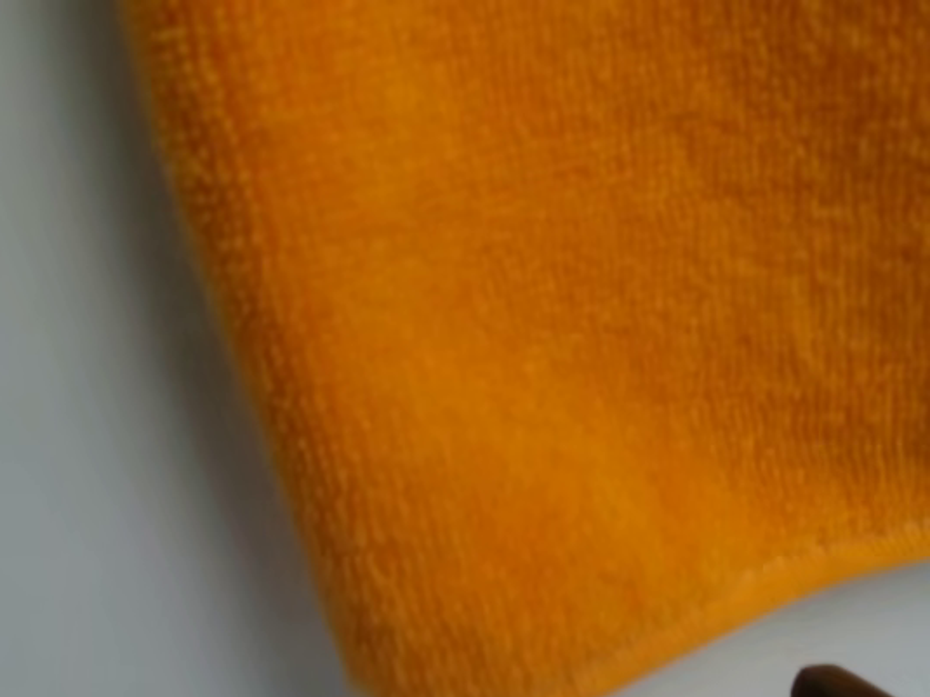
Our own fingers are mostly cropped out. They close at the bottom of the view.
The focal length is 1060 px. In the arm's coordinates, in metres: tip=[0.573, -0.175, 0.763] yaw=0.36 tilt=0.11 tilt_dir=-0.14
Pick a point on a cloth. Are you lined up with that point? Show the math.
Cloth: at (564, 313)
Spot straight below the gripper: (398, 683)
Offset right in the picture ~ 0.021 m
Offset up in the picture ~ 0.038 m
Picture right, in the arm's axes = (cos(yaw), sin(yaw)) = (cos(0.36), sin(0.36)) = (0.936, 0.352)
Picture up, in the arm's axes = (-sin(yaw), cos(yaw)) = (-0.352, 0.936)
Move = offset right * picture right + offset up * picture up = 0.021 * (0.936, 0.352) + 0.038 * (-0.352, 0.936) = (0.006, 0.043) m
Target = tip + move = (0.573, -0.175) + (0.006, 0.043) = (0.579, -0.132) m
Distance to move = sqrt(0.006**2 + 0.043**2) = 0.043 m
Lined up (within 0.02 m)? 0.043 >= 0.02, so no
